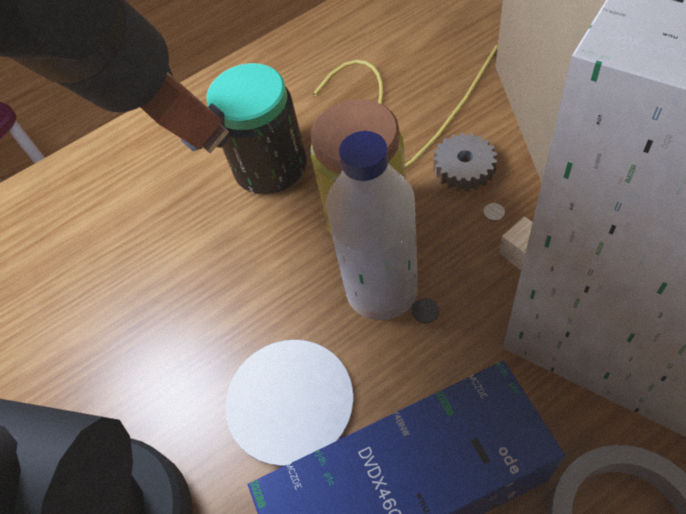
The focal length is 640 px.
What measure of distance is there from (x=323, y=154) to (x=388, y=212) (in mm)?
84

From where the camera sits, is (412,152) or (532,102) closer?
(532,102)

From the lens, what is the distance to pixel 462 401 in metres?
0.417

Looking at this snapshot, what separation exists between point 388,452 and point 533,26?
36.2 centimetres

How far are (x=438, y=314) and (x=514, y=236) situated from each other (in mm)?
90

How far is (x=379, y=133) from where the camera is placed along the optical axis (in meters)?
0.479

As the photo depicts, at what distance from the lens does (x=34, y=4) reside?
269mm

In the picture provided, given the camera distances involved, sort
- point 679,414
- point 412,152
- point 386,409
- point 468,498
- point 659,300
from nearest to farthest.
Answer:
point 659,300 → point 468,498 → point 679,414 → point 386,409 → point 412,152

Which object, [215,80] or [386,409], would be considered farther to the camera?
[215,80]

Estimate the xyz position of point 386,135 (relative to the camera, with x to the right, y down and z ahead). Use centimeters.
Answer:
(3.2, -9.0, 47.7)

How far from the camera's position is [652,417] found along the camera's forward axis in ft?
1.510

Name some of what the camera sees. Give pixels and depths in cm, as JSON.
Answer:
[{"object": "coaster", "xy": [289, 402], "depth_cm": 50.0}, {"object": "gear", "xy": [468, 170], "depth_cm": 58.4}, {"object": "coin", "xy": [425, 310], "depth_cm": 53.0}]

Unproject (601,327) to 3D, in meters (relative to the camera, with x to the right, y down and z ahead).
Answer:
(0.163, 0.045, 0.404)

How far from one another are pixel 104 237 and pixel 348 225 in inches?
11.68

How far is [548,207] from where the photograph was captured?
13.42 inches

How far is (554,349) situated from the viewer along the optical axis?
46.1cm

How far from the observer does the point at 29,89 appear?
217.8cm

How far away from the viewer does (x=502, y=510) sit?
1.461ft
